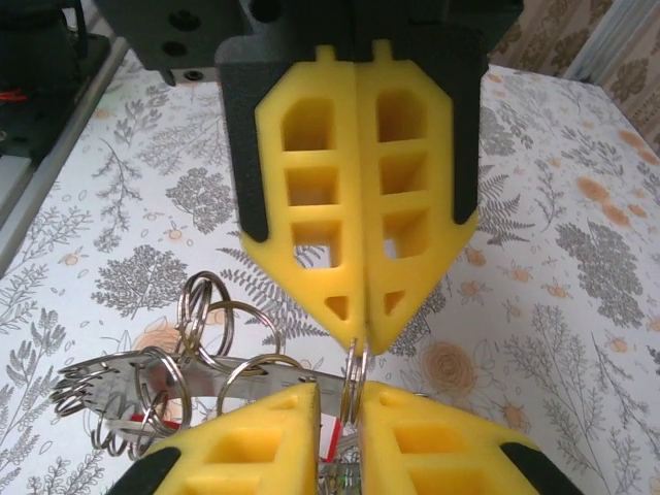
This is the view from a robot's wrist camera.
**From this vantage point, how far off is pixel x=606, y=29? Roughly is fine.**
Approx. 668 mm.

**Tell me whether pixel x=239, y=160 is closer to the camera than pixel x=97, y=164.**
Yes.

**Give me the range from the camera to pixel x=463, y=35. Roughly is fine.**
Approx. 80 mm.

**Range to pixel x=276, y=137? Roughly is fine.**
Approx. 79 mm.

